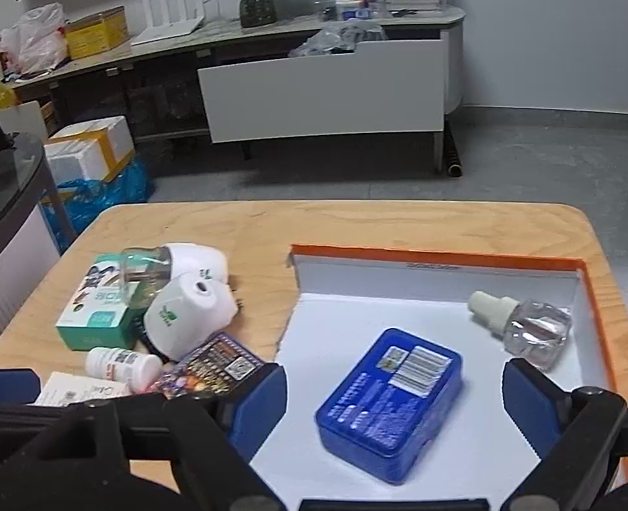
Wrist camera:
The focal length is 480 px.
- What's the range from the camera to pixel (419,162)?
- 1379 millimetres
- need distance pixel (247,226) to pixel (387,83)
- 711 millimetres
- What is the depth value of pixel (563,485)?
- 57 millimetres
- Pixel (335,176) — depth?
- 1370 millimetres
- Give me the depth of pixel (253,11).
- 1211 millimetres
